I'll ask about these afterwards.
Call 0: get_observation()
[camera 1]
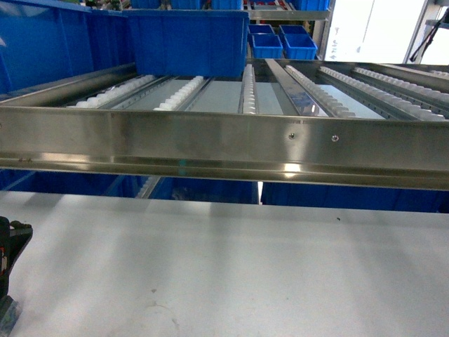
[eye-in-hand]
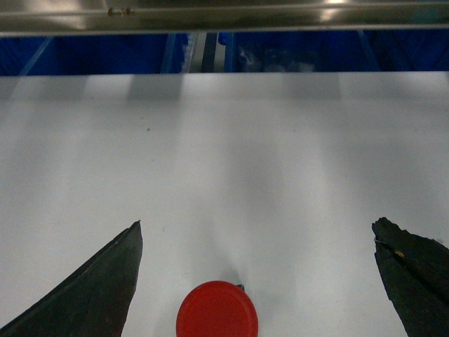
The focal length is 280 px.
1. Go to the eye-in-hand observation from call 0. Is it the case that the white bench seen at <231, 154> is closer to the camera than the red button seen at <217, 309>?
No.
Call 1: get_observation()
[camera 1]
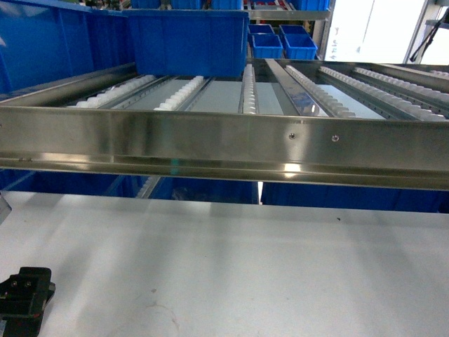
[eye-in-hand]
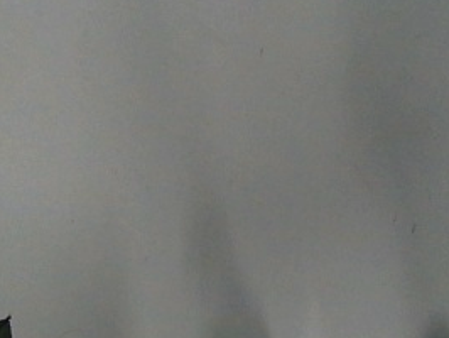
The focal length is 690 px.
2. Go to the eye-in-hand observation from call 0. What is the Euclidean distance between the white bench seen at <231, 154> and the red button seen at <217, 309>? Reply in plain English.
Straight-line distance, the white bench seen at <231, 154> to the red button seen at <217, 309>: 0.148m.
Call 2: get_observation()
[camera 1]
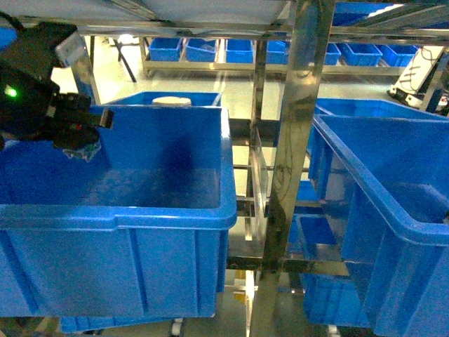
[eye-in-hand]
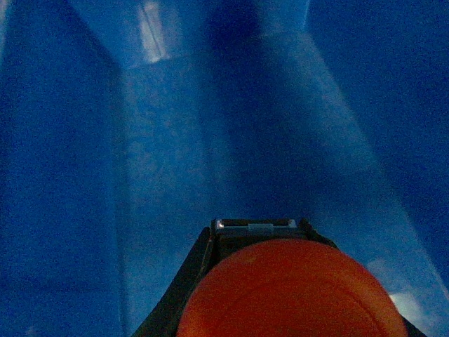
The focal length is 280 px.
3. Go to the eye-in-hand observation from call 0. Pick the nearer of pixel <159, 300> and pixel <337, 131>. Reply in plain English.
Measured from the camera, the closer of pixel <159, 300> and pixel <337, 131> is pixel <159, 300>.
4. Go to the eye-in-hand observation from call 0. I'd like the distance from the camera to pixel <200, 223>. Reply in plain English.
Along the camera's viewing axis, pixel <200, 223> is 0.224m out.
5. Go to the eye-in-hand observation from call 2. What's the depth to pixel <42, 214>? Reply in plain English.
Pixel <42, 214> appears at a camera distance of 0.211m.
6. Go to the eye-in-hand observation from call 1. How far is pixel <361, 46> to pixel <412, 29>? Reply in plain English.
The estimated distance from pixel <412, 29> to pixel <361, 46> is 0.010m.
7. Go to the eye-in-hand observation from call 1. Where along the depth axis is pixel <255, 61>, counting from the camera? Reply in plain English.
Pixel <255, 61> sits 0.133m from the camera.
